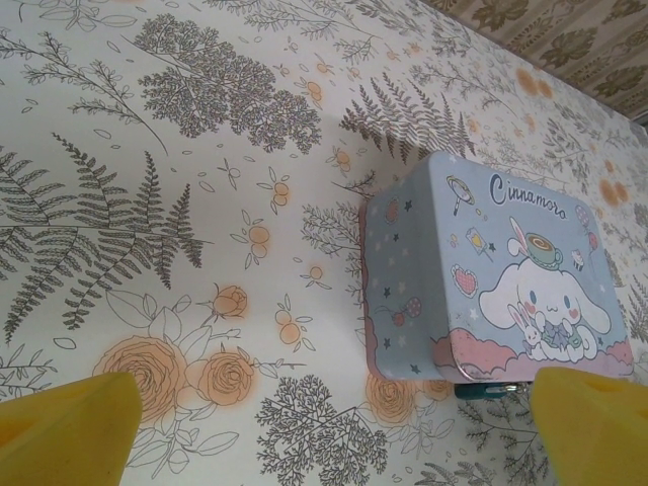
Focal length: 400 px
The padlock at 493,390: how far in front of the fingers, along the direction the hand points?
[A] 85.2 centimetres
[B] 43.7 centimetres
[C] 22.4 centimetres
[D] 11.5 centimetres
D
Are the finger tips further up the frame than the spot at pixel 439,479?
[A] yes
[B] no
A
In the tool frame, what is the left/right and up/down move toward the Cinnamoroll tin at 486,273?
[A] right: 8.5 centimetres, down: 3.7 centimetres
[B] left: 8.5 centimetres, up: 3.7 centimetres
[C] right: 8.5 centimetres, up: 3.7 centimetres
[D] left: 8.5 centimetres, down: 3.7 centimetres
A
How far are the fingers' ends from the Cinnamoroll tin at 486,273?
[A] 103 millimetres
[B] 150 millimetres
B
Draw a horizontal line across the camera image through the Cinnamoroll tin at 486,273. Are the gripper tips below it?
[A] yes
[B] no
A
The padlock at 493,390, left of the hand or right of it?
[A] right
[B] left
A
